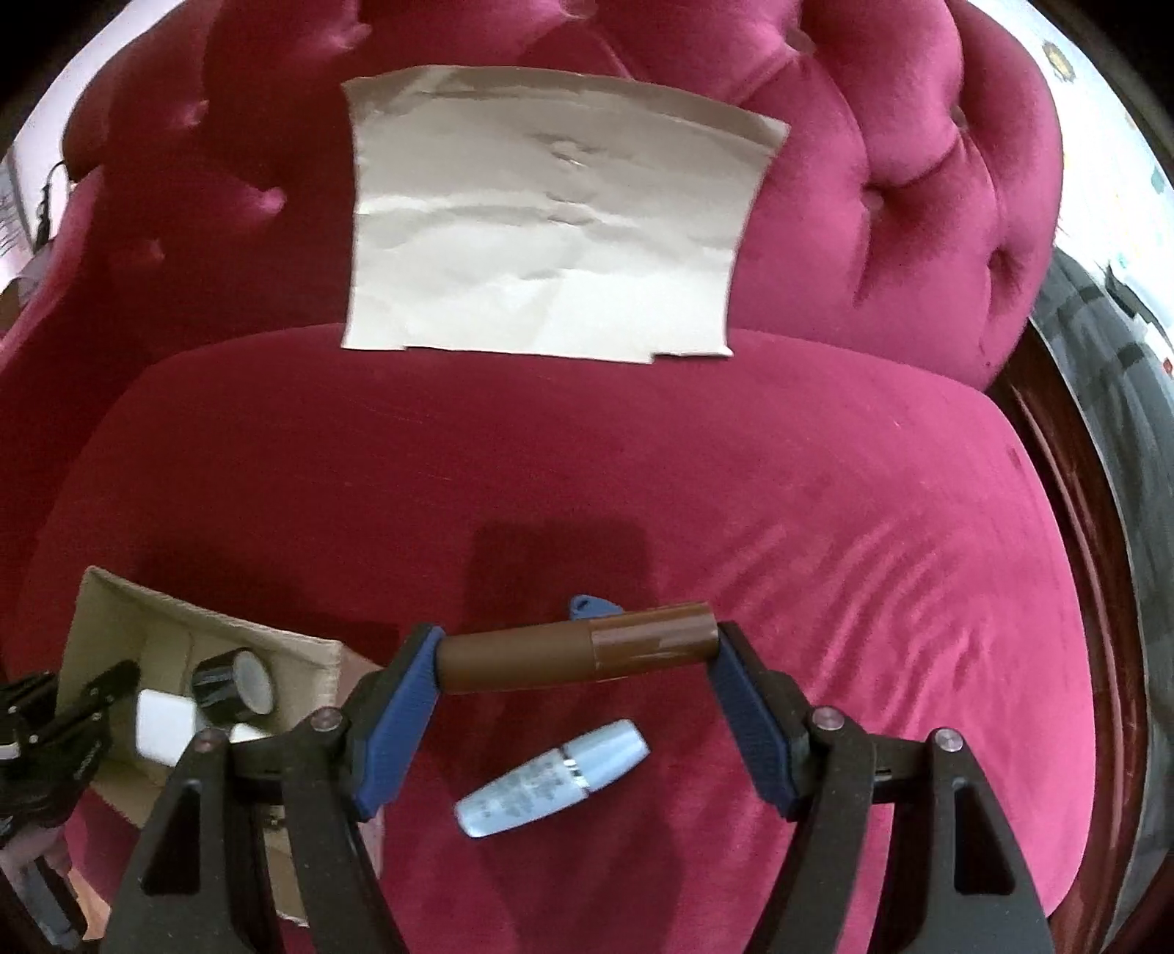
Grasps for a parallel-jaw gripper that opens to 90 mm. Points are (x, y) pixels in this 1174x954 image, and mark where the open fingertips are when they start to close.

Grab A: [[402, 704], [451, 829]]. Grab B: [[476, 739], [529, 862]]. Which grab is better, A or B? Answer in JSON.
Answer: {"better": "B", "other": "slips"}

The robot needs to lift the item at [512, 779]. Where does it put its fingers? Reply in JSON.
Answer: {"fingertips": [[523, 738], [578, 823]]}

